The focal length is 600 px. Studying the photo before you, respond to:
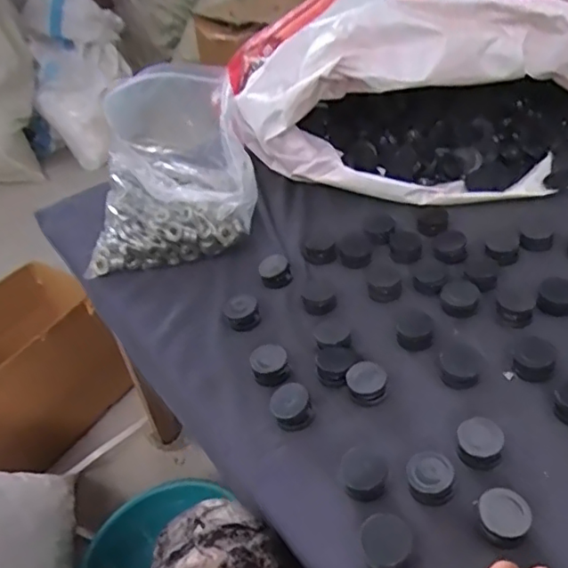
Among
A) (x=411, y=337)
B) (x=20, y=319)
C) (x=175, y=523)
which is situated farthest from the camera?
(x=20, y=319)

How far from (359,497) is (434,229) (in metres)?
0.345

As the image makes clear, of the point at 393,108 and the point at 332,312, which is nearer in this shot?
the point at 332,312

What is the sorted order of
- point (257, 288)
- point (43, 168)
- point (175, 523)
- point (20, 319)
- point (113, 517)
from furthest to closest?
point (43, 168) → point (20, 319) → point (113, 517) → point (257, 288) → point (175, 523)

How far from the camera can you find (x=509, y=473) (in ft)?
1.420

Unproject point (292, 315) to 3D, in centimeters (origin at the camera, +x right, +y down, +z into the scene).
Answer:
(0.8, 3.1, 57.8)

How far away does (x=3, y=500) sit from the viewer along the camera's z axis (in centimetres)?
76.5

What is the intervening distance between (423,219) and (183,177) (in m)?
0.295

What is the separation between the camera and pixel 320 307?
0.583m

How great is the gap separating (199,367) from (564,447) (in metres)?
0.304

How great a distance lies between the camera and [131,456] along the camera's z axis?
1.063m

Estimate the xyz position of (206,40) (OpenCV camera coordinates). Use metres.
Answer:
(-0.287, -0.897, 2.203)

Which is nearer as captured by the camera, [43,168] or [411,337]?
[411,337]

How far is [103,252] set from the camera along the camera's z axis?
664 mm

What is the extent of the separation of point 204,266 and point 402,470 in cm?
32.9

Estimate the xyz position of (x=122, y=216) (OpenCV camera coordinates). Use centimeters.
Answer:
(-18.7, -7.8, 69.1)

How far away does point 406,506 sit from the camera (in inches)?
16.39

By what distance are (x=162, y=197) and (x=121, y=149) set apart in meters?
0.140

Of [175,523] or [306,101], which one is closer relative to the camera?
[175,523]

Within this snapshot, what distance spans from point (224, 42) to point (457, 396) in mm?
2038

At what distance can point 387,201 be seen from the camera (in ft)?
2.373

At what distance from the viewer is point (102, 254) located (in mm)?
665

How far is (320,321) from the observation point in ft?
1.871
